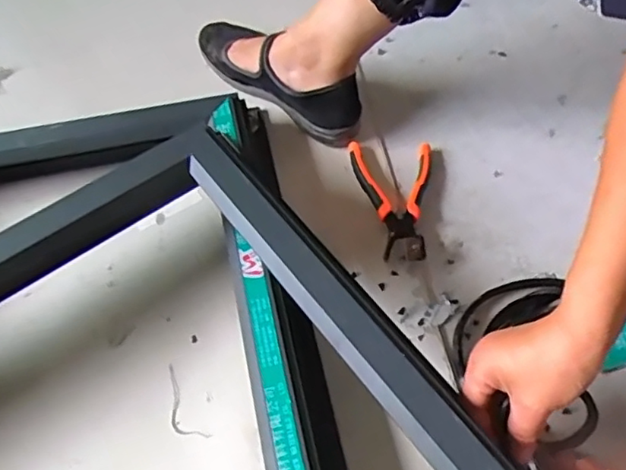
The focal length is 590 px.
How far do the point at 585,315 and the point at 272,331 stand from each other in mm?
259

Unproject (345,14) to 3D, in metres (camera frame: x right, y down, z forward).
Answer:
(0.033, -0.222, 0.597)

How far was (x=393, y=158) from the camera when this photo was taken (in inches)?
27.90

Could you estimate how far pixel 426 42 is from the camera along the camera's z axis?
820mm

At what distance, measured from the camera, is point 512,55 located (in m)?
0.809

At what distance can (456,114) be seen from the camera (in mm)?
767

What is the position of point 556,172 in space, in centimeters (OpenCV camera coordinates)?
(29.1, -7.5, 70.1)

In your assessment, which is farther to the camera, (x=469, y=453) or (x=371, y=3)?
(x=371, y=3)

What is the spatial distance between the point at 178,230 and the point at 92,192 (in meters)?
0.148

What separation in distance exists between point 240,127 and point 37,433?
1.225 ft

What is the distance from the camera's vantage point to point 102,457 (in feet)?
1.773

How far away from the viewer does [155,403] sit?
22.33 inches

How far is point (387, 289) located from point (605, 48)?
48.9 centimetres

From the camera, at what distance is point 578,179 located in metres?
0.691

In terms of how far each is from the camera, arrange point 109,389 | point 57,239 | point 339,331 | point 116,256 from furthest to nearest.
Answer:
point 116,256 → point 109,389 → point 57,239 → point 339,331

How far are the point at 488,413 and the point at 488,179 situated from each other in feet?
1.090

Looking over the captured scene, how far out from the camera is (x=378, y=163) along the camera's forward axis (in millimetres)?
701

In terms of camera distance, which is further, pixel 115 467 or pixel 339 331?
pixel 115 467

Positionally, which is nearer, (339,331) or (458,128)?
(339,331)

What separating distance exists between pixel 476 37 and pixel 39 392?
694 millimetres

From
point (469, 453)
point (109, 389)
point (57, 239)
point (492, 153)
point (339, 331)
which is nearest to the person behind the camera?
point (469, 453)

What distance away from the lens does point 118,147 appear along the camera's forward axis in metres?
0.668

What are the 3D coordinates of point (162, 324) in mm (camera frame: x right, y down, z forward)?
(-154, 92, 610)
